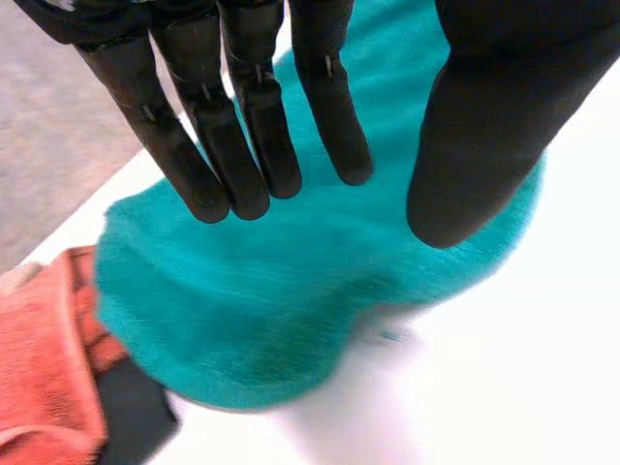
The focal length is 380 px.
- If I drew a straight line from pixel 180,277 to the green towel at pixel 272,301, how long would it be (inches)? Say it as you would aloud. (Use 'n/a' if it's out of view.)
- Three inches
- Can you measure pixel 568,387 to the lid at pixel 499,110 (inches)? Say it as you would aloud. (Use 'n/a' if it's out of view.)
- n/a
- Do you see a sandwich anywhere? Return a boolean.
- False
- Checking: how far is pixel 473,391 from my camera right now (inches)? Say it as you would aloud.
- Seven inches
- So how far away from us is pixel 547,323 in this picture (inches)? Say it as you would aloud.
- Seven inches
